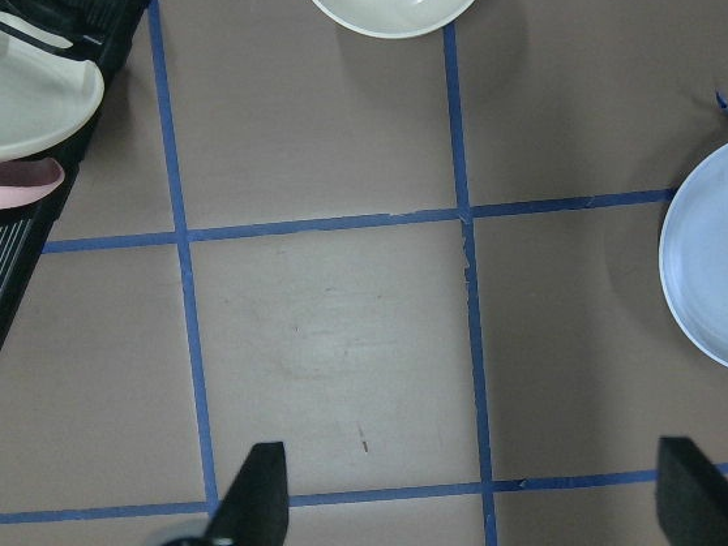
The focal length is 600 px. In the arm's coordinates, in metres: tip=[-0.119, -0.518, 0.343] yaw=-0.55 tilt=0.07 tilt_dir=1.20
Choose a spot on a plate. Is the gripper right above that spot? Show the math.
Plate: pixel (699, 246)
Going straight down, the gripper lands at: (444, 286)
Offset right in the picture ≈ 0.211 m
Offset up in the picture ≈ 0.031 m
Picture right, in the arm's axes = (cos(yaw), sin(yaw)) = (cos(-0.55), sin(-0.55)) = (0.853, -0.523)
Picture up, in the arm's axes = (-sin(yaw), cos(yaw)) = (0.523, 0.853)
Move = offset right × picture right + offset up × picture up = 0.211 × (0.853, -0.523) + 0.031 × (0.523, 0.853) = (0.196, -0.084) m
Goal = tip + move = (-0.119, -0.518) + (0.196, -0.084) = (0.077, -0.602) m
Length of the move = √(0.196² + (-0.084)²) = 0.213 m
Lined up (within 0.02 m)? 0.213 ≥ 0.02, so no
